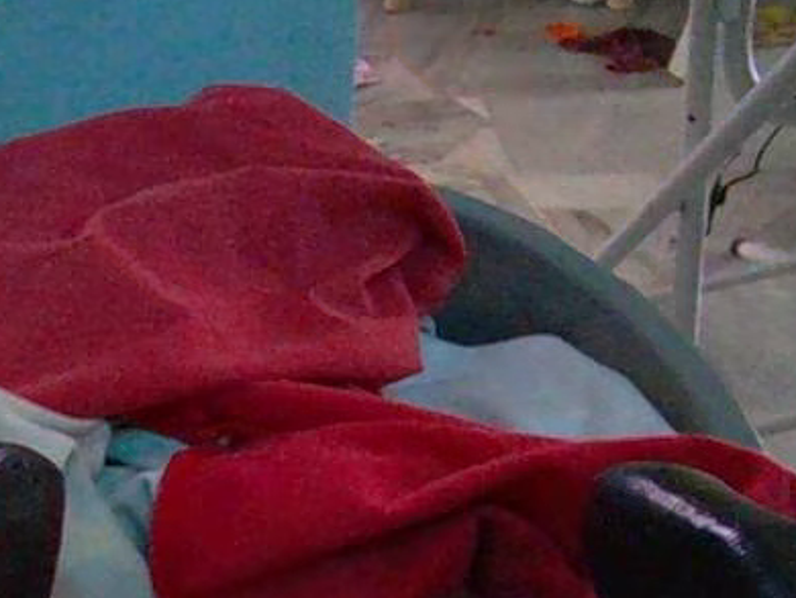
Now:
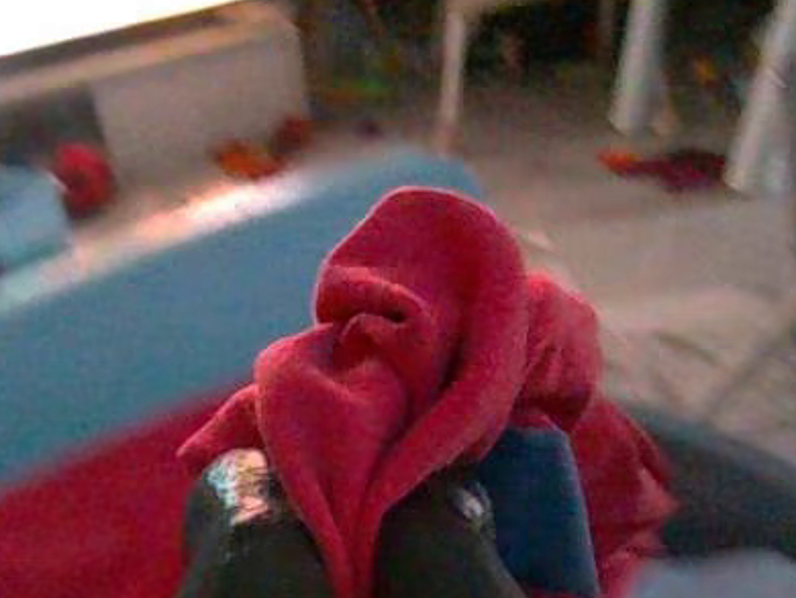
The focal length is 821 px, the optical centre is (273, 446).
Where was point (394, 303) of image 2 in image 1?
on the gripper
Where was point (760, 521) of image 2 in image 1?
[549, 310]
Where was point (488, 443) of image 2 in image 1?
on the gripper
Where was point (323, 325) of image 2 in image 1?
on the gripper
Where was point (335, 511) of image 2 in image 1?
on the gripper
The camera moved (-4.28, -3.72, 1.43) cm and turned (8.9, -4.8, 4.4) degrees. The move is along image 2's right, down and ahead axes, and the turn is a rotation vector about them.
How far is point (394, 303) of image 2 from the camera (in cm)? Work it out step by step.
In image 1: it moves with the camera, so can't triangulate
Depth ≈ 8.8 cm
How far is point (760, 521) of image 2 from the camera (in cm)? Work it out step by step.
In image 1: (549, 310)
Lens distortion: small
Corrected for the turn = (549, 310) rotated by (-8.9, 4.8, -4.4) degrees = (616, 413)
Disparity in x = 616 - 760 = -144 px
Pixels from centre = 616 - 273 = 343 px
Depth = (focal length · move right - pixels from centre · move ahead) / disparity = (821 · (-4.28) - 343 · 1.43) / (-144) = (-3513.88 - 490.49) / (-144) = -4004.37 / (-144) = 27.8 cm
